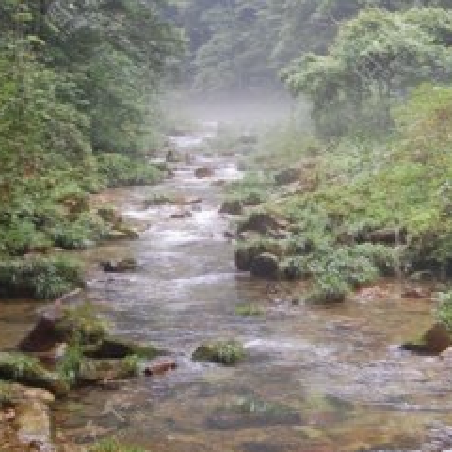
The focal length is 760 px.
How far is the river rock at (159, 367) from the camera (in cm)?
894.5
